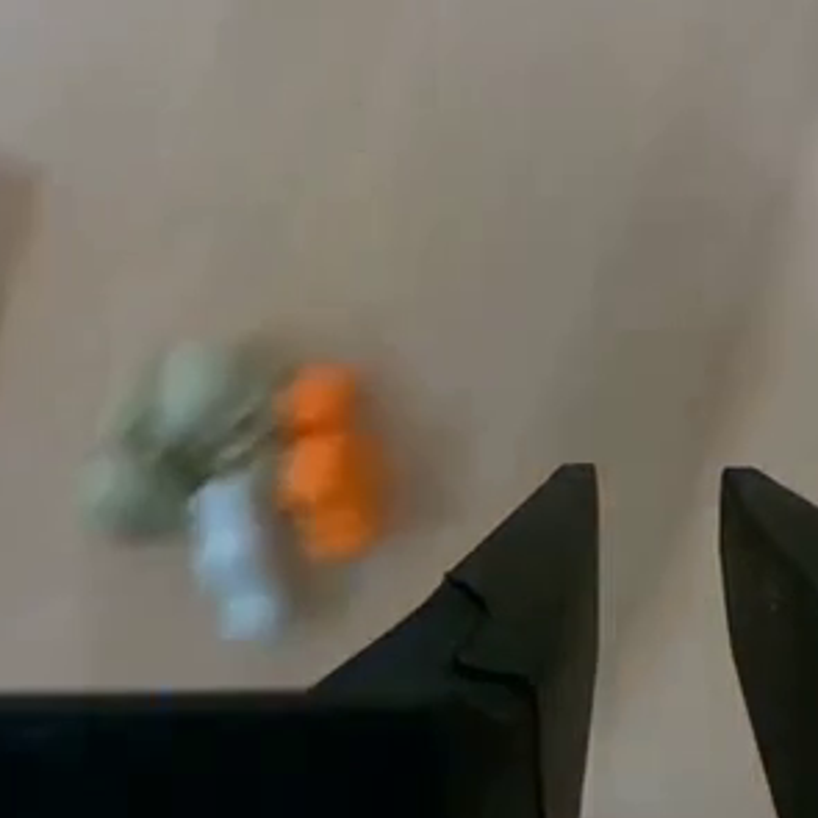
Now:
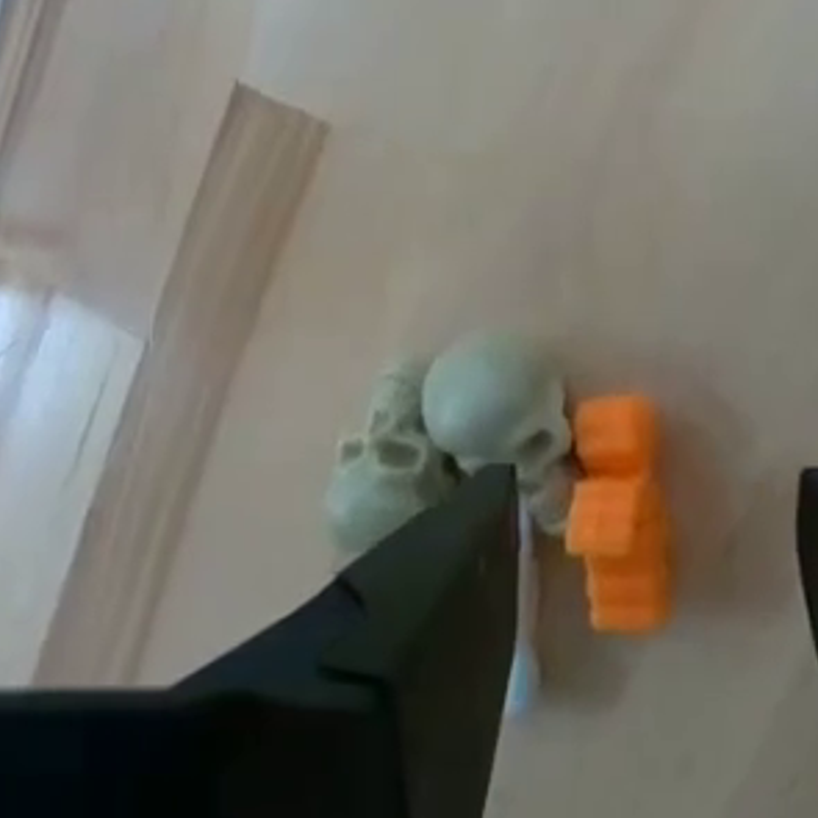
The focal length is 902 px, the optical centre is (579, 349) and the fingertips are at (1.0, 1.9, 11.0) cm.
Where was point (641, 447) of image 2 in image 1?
[338, 413]
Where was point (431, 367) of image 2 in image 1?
[161, 375]
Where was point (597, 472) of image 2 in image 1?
[300, 438]
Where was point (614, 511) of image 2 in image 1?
[315, 465]
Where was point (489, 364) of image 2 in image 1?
[205, 368]
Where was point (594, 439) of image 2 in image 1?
[299, 413]
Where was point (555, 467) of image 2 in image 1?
[265, 440]
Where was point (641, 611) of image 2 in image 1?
[348, 538]
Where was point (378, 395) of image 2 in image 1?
[118, 399]
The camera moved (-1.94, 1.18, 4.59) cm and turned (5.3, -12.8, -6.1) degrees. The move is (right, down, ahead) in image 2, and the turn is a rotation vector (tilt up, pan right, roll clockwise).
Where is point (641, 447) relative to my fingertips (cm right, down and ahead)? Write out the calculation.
In image 1: (338, 413)
Lens distortion: small
Corrected for the turn = (338, 413) rotated by (-5.3, 12.8, 6.1) degrees = (534, 479)
Disparity in x = 534 − 641 = -107 px
Pixels from centre = 534 − 579 = -45 px
Depth = (focal length × move right − pixels from centre × move ahead) ÷ disparity = (902 × (-1.94) − (-45) × 4.59) ÷ (-107) = (-1749.88 − (-206.55)) ÷ (-107) = -1543.33 ÷ (-107) = 14.4 cm
Right of the camera = (x − centre x) × depth ÷ focal length = (641 − 579) × 14.4 ÷ 902 = 1.0 cm
Down from the camera = (y − centre y) × depth ÷ focal length = (447 − 349) × 14.4 ÷ 902 = 1.6 cm
From the fingertips = (right, down, depth) − fingertips = (1.0, 1.6, 14.4) − (1.0, 1.9, 11.0) = (0.0, -0.3, 3.4) cm
Between the fingers? no
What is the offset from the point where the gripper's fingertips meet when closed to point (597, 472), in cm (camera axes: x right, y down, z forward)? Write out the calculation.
In image 1: (300, 438)
Lens distortion: small
Corrected for the turn = (300, 438) rotated by (-5.3, 12.8, 6.1) degrees = (496, 499)
Disparity in x = 496 − 597 = -101 px
Pixels from centre = 496 − 579 = -83 px
Depth = (focal length × move right − pixels from centre × move ahead) ÷ disparity = (902 × (-1.94) − (-83) × 4.59) ÷ (-101) = (-1749.88 − (-380.97)) ÷ (-101) = -1368.91 ÷ (-101) = 13.6 cm
Right of the camera = (x − centre x) × depth ÷ focal length = (597 − 579) × 13.6 ÷ 902 = 0.3 cm
Down from the camera = (y − centre y) × depth ÷ focal length = (472 − 349) × 13.6 ÷ 902 = 1.9 cm
From the fingertips = (right, down, depth) − fingertips = (0.3, 1.9, 13.6) − (1.0, 1.9, 11.0) = (-0.7, 0.0, 2.6) cm
Between the fingers? no
